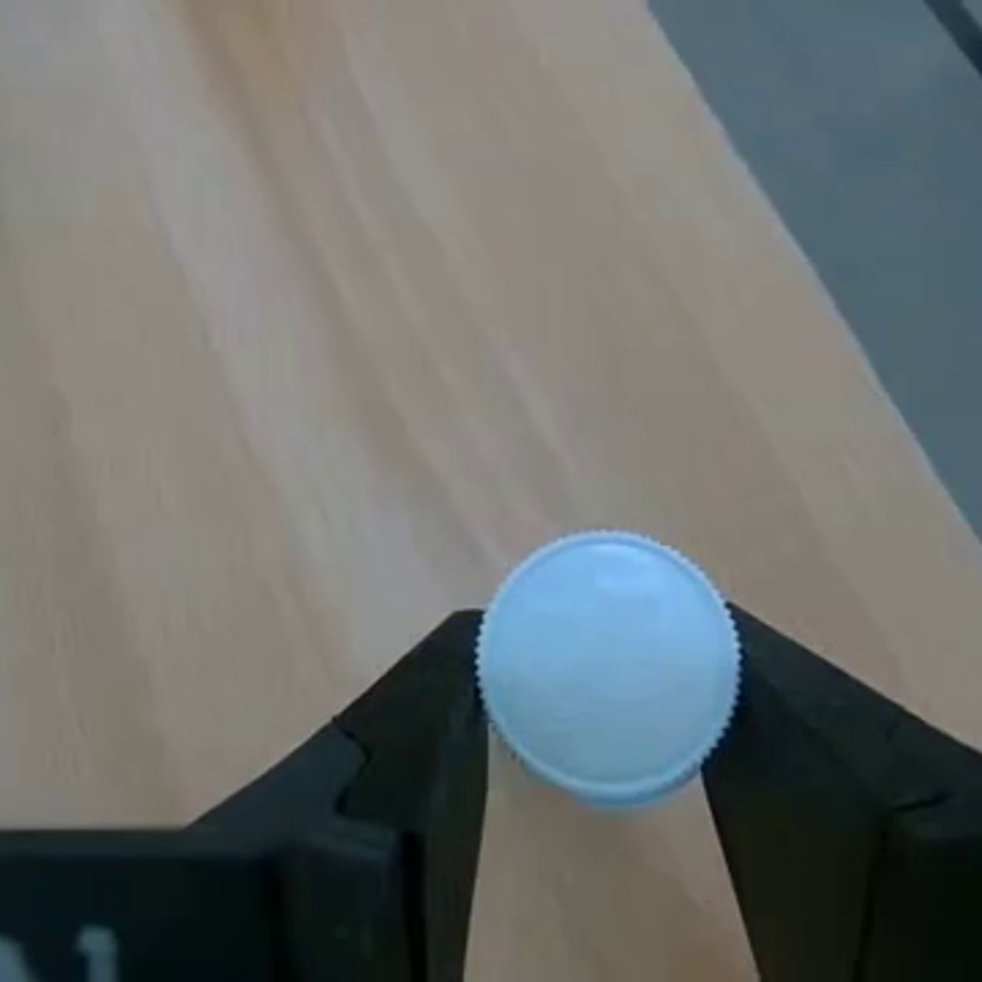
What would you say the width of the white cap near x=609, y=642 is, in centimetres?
2.5 centimetres
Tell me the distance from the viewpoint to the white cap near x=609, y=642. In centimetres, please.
8.6 centimetres
